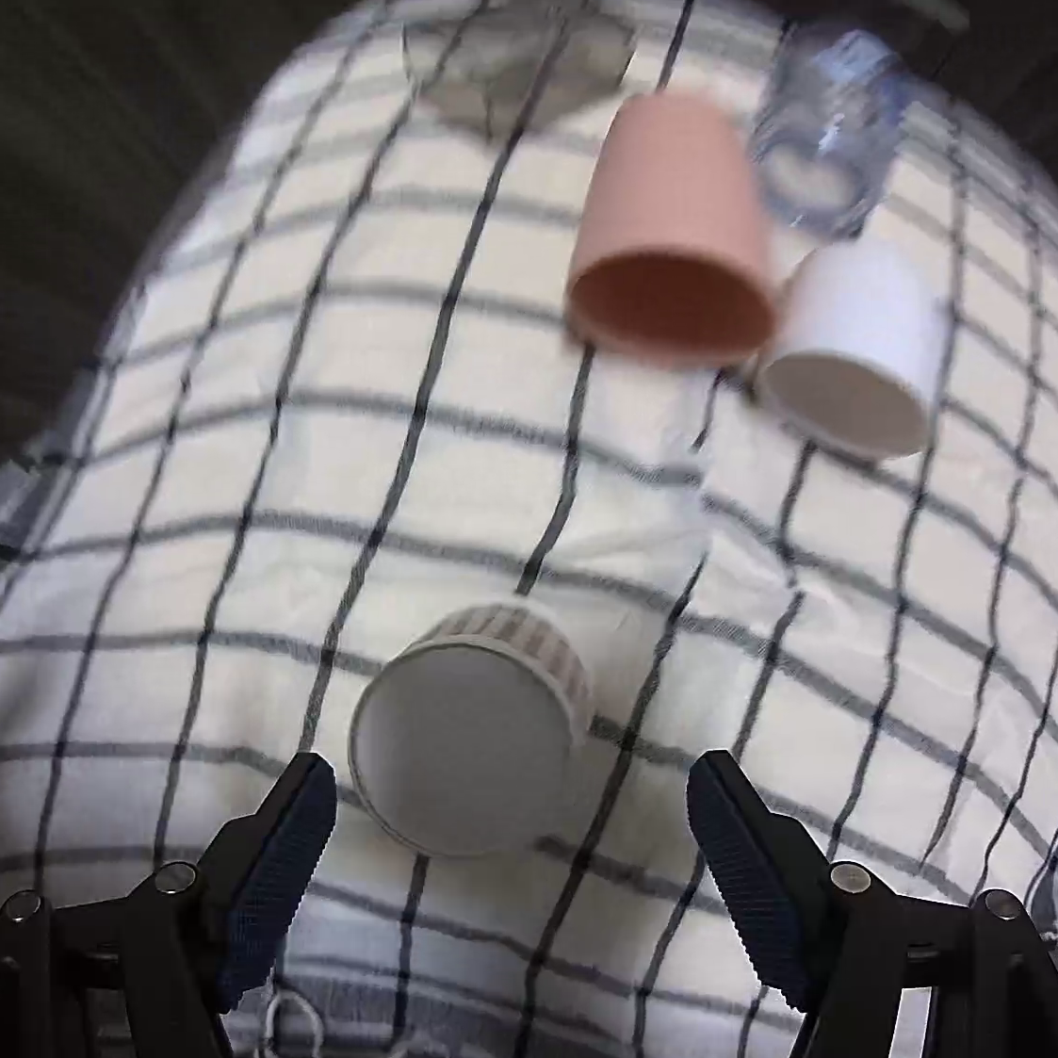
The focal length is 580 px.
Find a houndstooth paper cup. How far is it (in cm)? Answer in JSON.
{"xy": [467, 728], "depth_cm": 13.1}
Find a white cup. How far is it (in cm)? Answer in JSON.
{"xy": [850, 367], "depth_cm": 15.7}
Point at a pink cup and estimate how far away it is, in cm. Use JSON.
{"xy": [667, 282], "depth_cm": 19.2}
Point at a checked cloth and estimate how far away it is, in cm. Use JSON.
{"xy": [337, 427], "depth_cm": 22.6}
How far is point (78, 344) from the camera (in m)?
0.588
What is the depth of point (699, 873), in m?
0.219
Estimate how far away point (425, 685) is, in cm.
13.2
